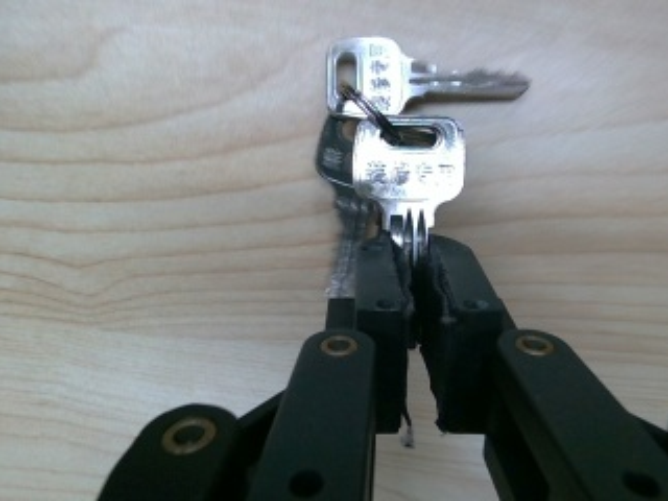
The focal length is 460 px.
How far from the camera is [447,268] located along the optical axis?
0.279 feet

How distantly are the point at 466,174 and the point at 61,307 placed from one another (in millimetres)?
123

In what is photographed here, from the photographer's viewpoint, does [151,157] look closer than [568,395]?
No

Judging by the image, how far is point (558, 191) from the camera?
0.115m

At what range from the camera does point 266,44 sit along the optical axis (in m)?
0.120

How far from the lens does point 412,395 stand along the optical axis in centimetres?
11.8

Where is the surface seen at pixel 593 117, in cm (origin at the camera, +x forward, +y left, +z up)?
(11.1, -6.7, 3.4)

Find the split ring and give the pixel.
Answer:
(370, 111)

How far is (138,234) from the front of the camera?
0.133m

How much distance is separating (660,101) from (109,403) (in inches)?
6.94

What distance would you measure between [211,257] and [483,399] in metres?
0.085

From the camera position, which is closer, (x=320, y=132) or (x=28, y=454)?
(x=320, y=132)

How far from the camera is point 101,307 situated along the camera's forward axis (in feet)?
0.455

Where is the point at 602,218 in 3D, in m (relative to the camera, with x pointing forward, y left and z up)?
(0.114, -0.071, 0.009)

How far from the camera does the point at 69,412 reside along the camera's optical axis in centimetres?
14.6

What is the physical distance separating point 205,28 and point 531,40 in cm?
8.4

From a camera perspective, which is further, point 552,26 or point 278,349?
point 278,349

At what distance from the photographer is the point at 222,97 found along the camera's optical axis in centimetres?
12.4
